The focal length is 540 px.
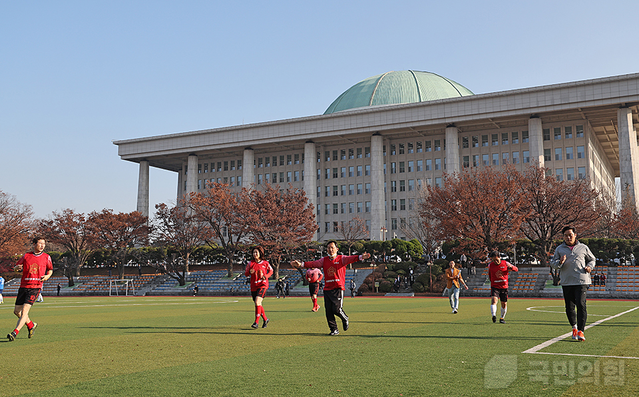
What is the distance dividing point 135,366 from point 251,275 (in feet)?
19.5

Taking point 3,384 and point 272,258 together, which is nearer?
point 3,384

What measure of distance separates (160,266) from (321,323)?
52608 millimetres

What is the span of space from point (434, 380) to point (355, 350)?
2813 millimetres

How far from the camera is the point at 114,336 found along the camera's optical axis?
1185 cm

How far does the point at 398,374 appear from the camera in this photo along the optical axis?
6.92 metres

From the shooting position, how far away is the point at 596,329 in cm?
1255

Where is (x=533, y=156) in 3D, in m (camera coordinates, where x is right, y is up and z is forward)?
(30.07, 5.85, 75.38)

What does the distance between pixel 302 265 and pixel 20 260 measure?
6.21 metres

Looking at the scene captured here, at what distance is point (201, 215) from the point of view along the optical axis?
61.2m

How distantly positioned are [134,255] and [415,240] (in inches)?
1373

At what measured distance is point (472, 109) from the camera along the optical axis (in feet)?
256

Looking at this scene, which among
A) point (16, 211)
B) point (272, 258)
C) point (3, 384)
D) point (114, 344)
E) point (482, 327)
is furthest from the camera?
point (16, 211)

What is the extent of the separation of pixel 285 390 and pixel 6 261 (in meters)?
68.5

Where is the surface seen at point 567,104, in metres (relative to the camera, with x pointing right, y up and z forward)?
(33.72, 12.72, 72.94)

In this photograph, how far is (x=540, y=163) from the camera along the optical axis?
72.5 meters

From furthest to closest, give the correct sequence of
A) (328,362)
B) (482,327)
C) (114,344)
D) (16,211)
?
1. (16,211)
2. (482,327)
3. (114,344)
4. (328,362)

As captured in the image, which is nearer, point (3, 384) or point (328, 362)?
point (3, 384)

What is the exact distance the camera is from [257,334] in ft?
39.4

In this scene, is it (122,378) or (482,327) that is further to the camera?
(482,327)

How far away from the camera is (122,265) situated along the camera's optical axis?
67.6 metres

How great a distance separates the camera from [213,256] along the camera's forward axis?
68688mm

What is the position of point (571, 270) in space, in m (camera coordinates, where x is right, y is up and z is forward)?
(4.83, -1.38, 10.27)
